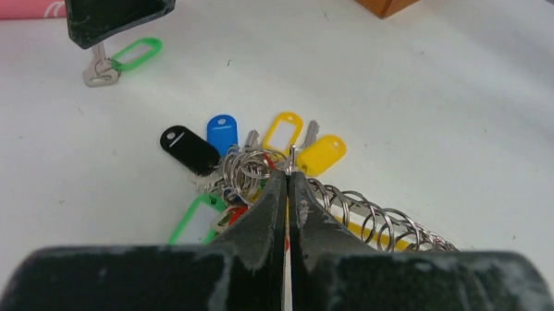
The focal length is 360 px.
For an arm entering from the left edge of the camera's view, which of the blue tag at (x=221, y=128) or the yellow tag at (x=328, y=149) is first in line?

the blue tag

If sunlight bounced off a mirror at the blue tag at (x=221, y=128) and landed on the yellow tag at (x=328, y=149), which way in the frame would the reflected light travel, left or right?

right

